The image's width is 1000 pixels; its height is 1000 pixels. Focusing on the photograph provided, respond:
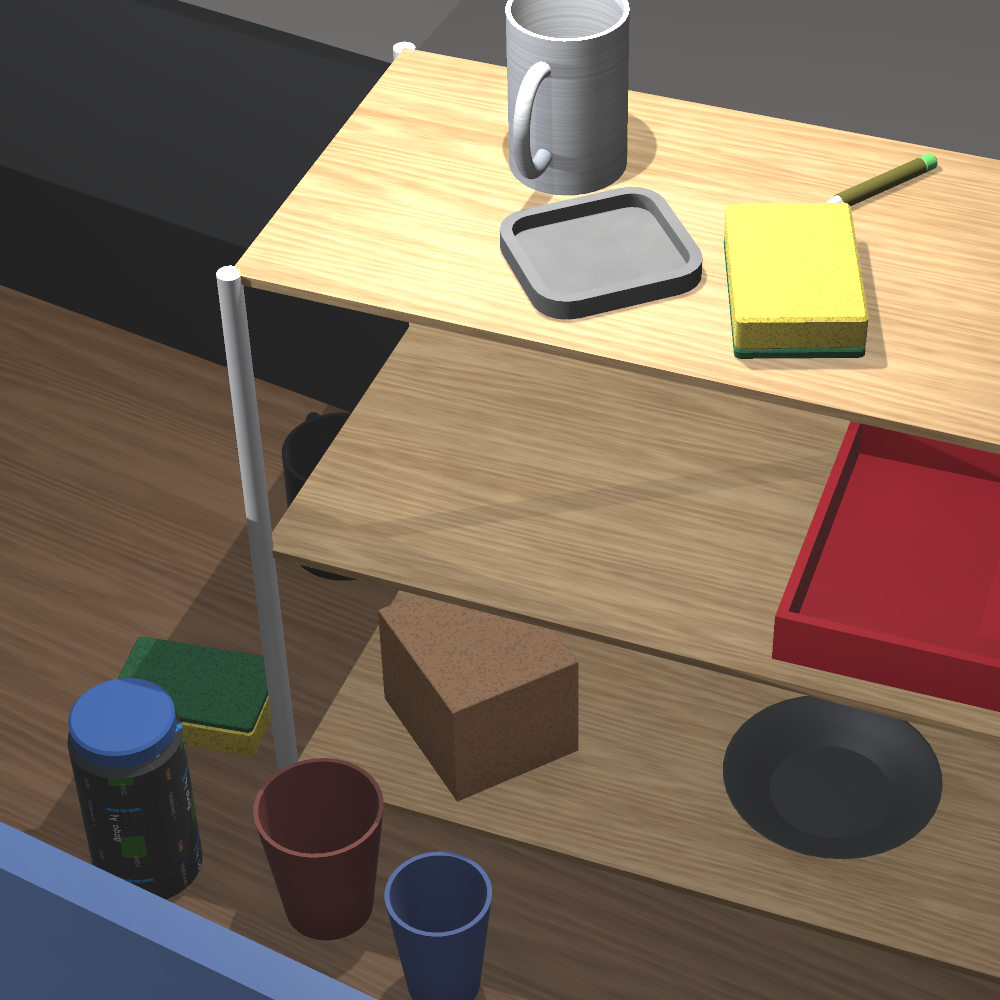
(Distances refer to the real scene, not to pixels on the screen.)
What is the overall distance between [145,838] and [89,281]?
102.5 cm

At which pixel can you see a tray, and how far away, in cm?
(600, 252), 139.9 cm

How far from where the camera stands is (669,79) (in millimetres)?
3797

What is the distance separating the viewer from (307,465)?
185.5 cm

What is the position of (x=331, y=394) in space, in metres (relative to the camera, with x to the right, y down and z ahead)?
(-0.165, -0.103, 2.381)

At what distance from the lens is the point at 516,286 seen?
4.535 ft

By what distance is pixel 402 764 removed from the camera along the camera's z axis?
1691mm

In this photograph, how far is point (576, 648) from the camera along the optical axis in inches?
69.74

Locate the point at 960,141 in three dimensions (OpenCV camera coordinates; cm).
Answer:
(69.2, -53.8, 365.2)

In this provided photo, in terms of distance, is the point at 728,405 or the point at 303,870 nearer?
the point at 303,870

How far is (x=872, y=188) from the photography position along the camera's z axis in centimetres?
143.2

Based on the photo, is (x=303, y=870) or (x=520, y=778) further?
(x=520, y=778)

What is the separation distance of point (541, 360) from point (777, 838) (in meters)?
0.362

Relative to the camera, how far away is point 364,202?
1.447m

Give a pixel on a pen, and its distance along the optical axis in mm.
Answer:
(886, 180), 1437 mm

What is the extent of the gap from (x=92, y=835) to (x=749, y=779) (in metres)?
0.443

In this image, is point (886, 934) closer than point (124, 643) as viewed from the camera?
Yes

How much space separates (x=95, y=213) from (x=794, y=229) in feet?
3.876

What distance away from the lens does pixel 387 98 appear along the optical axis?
1531 mm
